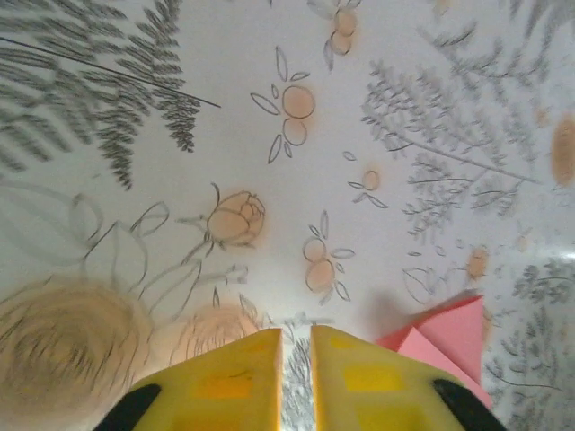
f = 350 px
Work out how far the spot at pixel 231,331 is from the camera's viewpoint.
1: 9.4 inches
2: 4.4 inches
2
How far away from the viewer does the plane at 440,346 sit?
1: 21.7 inches
2: 12.1 inches
3: 3.8 inches
4: 6.8 inches
4
So how far away from us is the spot at pixel 493,218 in this picture?
1: 0.7 inches
2: 7.5 inches
3: 3.5 inches
4: 1.6 inches
2
Give the depth of the spot at pixel 205,280 relative to the camera.
1: 0.9 inches
2: 4.2 inches
3: 1.9 inches
4: 8.9 inches
2
The spot at pixel 166,73 — depth?
1: 1.8 inches
2: 3.7 inches
3: 7.9 inches
4: 0.8 inches
2
Quick one: the spot at pixel 83,68 or the spot at pixel 561,334, which is farther out from the camera?
1: the spot at pixel 83,68
2: the spot at pixel 561,334
2
Looking at this photo, what's the depth of the spot at pixel 216,41?
1: 0.9 inches
2: 4.0 inches
3: 1.9 inches
4: 0.4 inches
2
How far is the spot at pixel 83,68 located from the spot at pixel 231,331?
1: 3.3 inches
2: 1.6 inches
1
